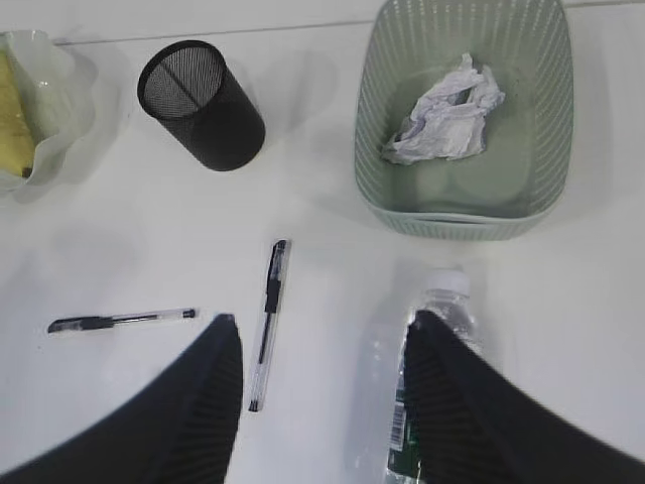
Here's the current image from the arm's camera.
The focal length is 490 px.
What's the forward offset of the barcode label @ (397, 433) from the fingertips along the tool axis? Estimated 0.153 meters.
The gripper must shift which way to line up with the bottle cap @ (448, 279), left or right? For the bottle cap @ (448, 279), it's right.
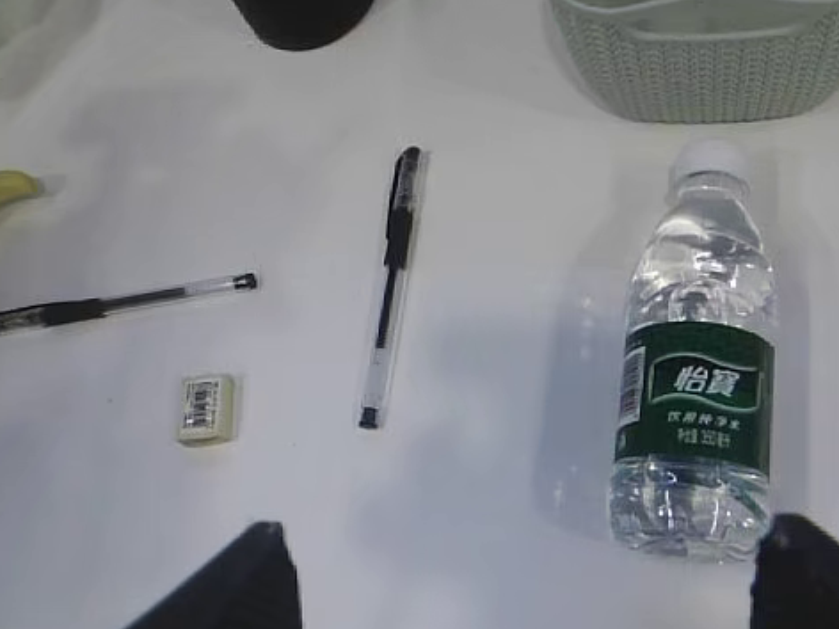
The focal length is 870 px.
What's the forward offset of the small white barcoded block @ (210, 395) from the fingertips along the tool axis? Estimated 0.275 meters.
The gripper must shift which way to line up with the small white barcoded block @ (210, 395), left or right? For the small white barcoded block @ (210, 395), it's left.
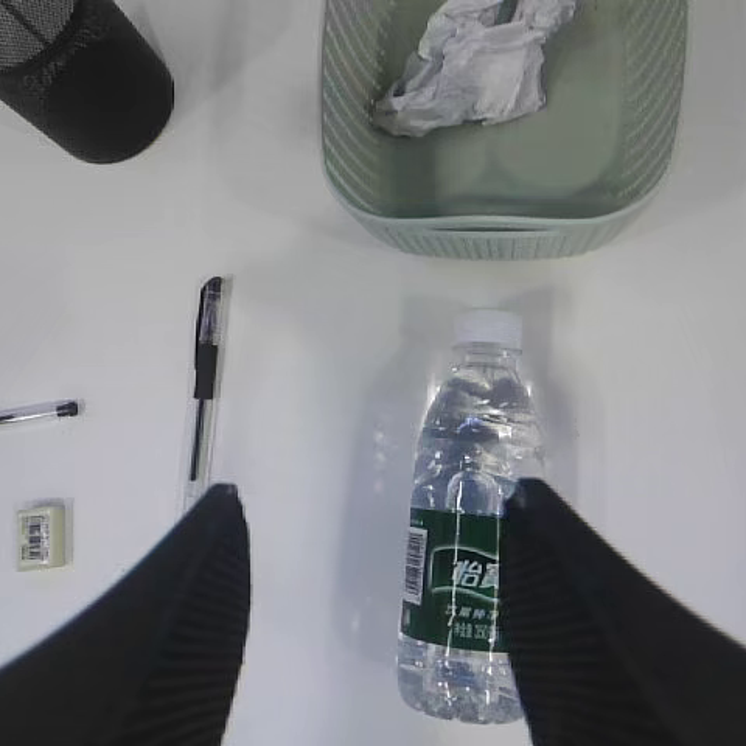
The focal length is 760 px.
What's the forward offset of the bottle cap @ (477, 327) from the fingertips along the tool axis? Estimated 0.224 meters.
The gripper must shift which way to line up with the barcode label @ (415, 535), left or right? For the barcode label @ (415, 535), it's right.
